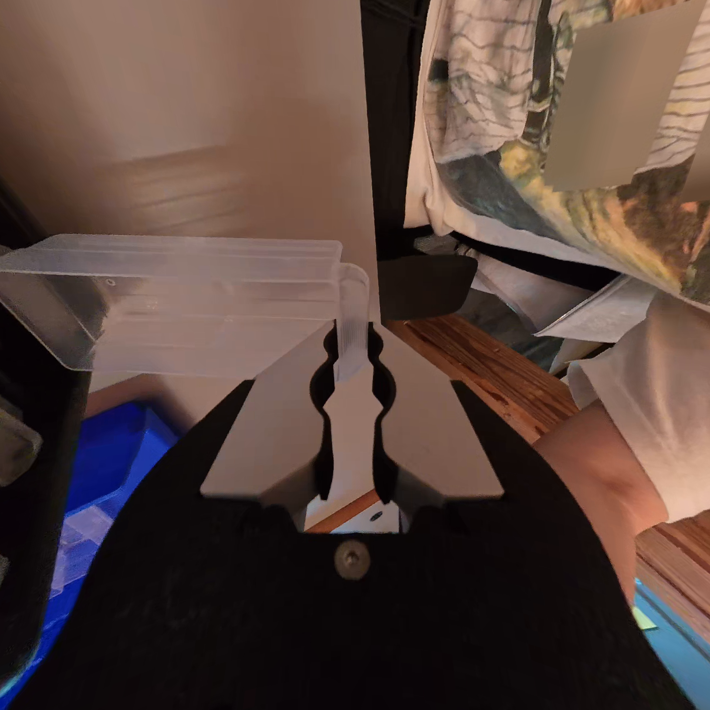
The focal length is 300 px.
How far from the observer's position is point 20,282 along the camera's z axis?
12.6 centimetres

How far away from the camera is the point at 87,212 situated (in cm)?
18.3

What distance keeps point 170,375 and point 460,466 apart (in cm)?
27.8

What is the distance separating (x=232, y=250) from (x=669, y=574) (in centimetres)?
86.4

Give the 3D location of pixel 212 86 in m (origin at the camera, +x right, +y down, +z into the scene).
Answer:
(-0.085, -0.161, 0.179)

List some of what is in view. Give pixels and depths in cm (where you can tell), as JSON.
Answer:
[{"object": "bare forearm", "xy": [599, 484], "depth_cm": 24.4}, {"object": "blue plastic bin", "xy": [111, 453], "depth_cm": 21.9}, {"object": "beige tabletop", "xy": [192, 115], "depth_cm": 18.2}, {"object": "clear plastic drawer", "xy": [184, 303]}]

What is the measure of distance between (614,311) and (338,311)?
483 millimetres

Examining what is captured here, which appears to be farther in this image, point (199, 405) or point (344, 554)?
point (199, 405)

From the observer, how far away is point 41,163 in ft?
0.537

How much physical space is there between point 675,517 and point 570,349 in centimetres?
258.5

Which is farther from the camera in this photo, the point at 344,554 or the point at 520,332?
the point at 520,332

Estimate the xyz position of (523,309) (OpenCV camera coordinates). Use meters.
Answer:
(0.333, -0.090, 0.590)

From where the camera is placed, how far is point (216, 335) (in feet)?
0.558

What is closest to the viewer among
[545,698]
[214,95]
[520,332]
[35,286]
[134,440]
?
[545,698]

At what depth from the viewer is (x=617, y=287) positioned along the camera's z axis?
40.4 cm

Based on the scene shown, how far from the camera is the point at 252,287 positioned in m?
0.163

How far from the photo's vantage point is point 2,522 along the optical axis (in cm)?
9.5

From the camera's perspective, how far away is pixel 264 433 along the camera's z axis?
7.8cm
